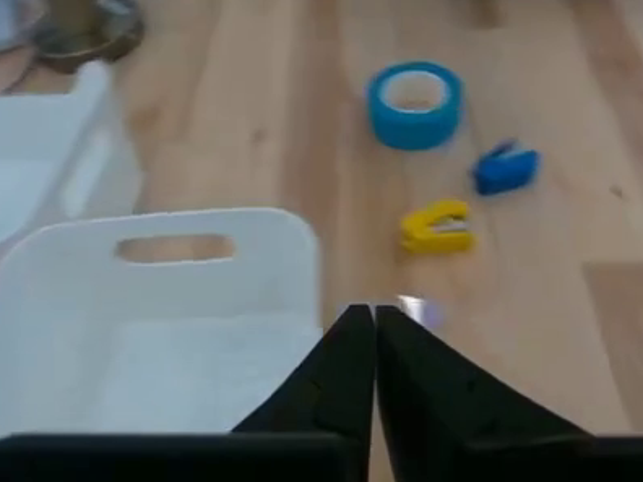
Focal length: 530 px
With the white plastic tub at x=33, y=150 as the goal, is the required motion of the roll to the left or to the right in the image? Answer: Left
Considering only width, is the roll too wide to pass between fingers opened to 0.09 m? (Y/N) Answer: N
